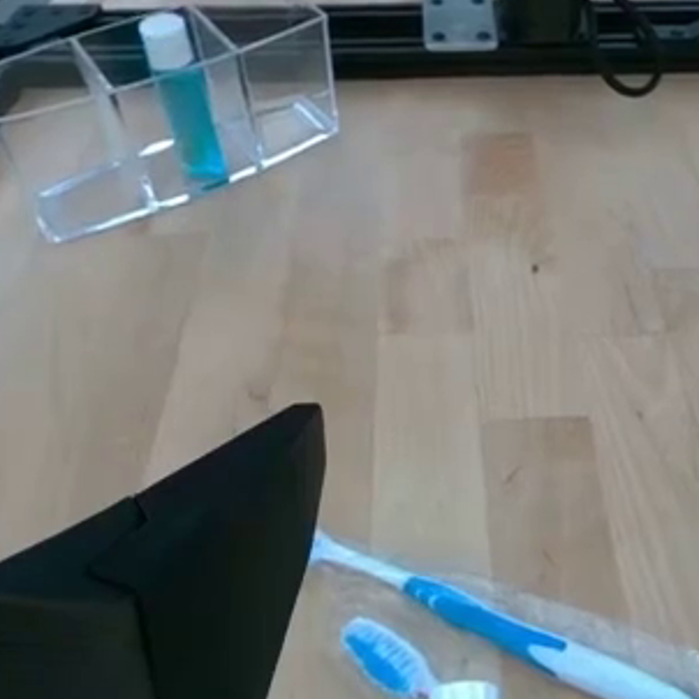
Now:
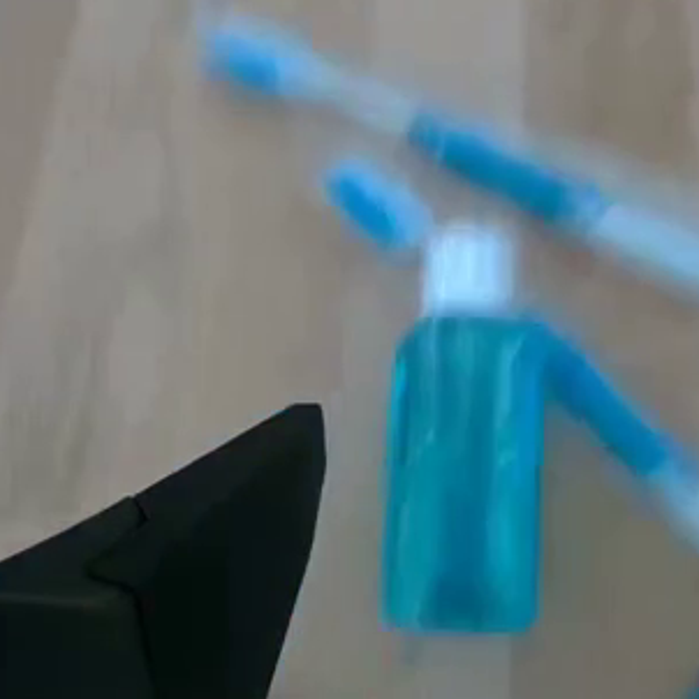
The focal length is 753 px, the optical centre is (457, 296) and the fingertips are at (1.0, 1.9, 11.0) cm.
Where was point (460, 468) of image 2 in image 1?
out of view
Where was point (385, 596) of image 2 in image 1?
out of view
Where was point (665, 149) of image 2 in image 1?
[601, 594]
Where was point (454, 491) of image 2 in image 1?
out of view
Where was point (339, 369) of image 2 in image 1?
out of view
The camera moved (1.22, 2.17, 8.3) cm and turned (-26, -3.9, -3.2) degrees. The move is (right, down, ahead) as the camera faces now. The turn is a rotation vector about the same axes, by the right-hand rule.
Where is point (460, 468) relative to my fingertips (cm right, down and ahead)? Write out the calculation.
Same point in image 1: out of view, so can't triangulate
Estimated depth ≈ 16.6 cm
Right of the camera = (x − centre x) × depth ÷ focal length = (460 − 457) × 16.6 ÷ 753 = 0.1 cm
Down from the camera = (y − centre y) × depth ÷ focal length = (468 − 296) × 16.6 ÷ 753 = 3.8 cm
Offset = (right, down, depth) − fingertips = (0.1, 3.8, 16.6) − (1.0, 1.9, 11.0) = (-0.9, 1.9, 5.6) cm
Would closing now pinch that exact spot? no
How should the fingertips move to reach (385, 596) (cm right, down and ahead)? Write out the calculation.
Same point in image 1: out of view, so can't triangulate
Estimated depth ≈ 16.6 cm
Right of the camera = (x − centre x) × depth ÷ focal length = (385 − 457) × 16.6 ÷ 753 = -1.6 cm
Down from the camera = (y − centre y) × depth ÷ focal length = (596 − 296) × 16.6 ÷ 753 = 6.6 cm
Offset = (right, down, depth) − fingertips = (-1.6, 6.6, 16.6) − (1.0, 1.9, 11.0) = (-2.6, 4.7, 5.6) cm
Would closing now pinch that exact spot? no
